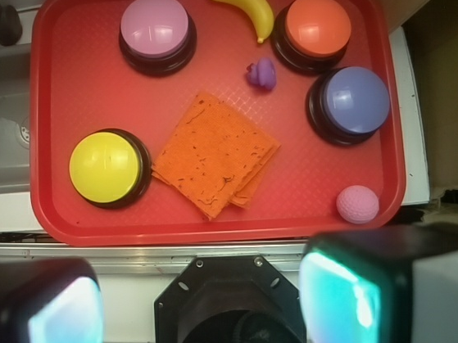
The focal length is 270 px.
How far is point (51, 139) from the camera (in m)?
0.313
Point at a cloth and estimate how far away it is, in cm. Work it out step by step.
Pixel: (215, 155)
Edges: (188, 200), (244, 116)
Apparent size = sqrt((244 - 188)^2 + (200 - 116)^2) = 101 px
Physical size ≈ 10.9 cm
Distance from the camera = focal length * physical size / apparent size = 270 * 10.9 / 101 = 29.1 cm
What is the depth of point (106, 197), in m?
0.271
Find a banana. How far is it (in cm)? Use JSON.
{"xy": [243, 3], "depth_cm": 30.4}
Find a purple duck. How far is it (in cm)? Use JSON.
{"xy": [262, 74], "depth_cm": 29.4}
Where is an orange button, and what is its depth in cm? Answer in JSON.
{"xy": [318, 25], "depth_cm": 27.6}
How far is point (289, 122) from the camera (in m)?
0.311
